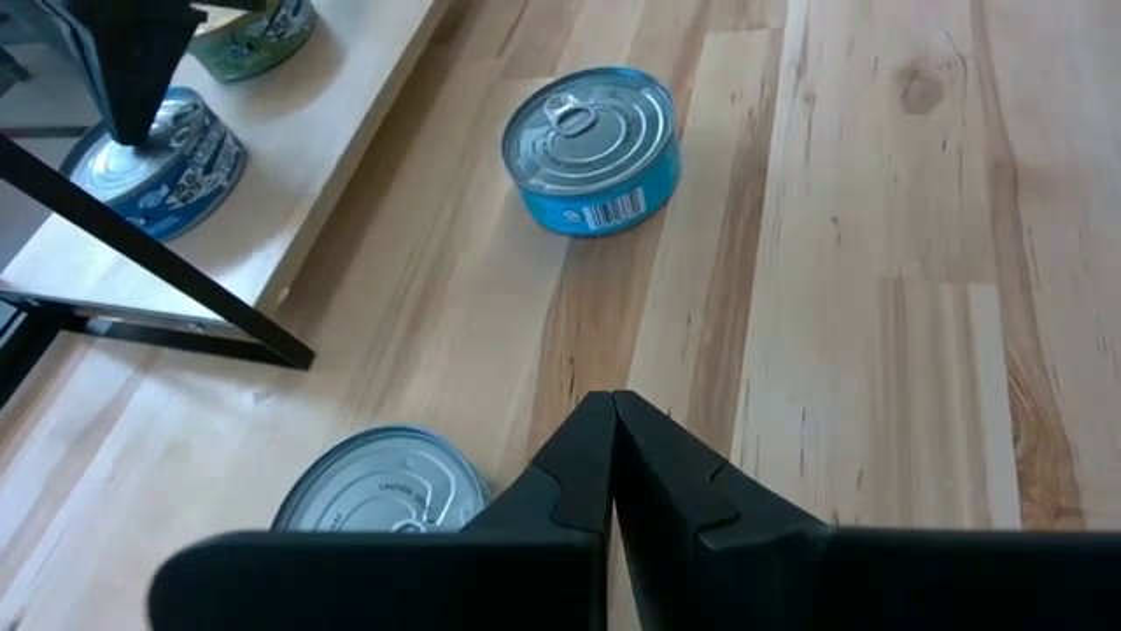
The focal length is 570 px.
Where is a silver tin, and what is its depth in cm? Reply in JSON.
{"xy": [379, 482], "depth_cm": 20.5}
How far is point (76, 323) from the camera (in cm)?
34.8
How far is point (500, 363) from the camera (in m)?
0.25
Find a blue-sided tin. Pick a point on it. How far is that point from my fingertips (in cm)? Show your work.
Where the fingertips would meet: pixel (616, 420), depth ≈ 11.0 cm
Blue-sided tin: pixel (589, 149), depth ≈ 26.2 cm
Ahead = object depth - fingertip depth = 26.2 - 11.0 = 15.2 cm
Right of the fingertips ≈ 0.2 cm
Down from the fingertips ≈ -9.8 cm
Distance = sqrt(ahead^2 + right^2 + down^2) = sqrt(15.2^2 + 0.2^2 + (-9.8)^2) = 18.1 cm
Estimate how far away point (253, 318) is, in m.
0.25
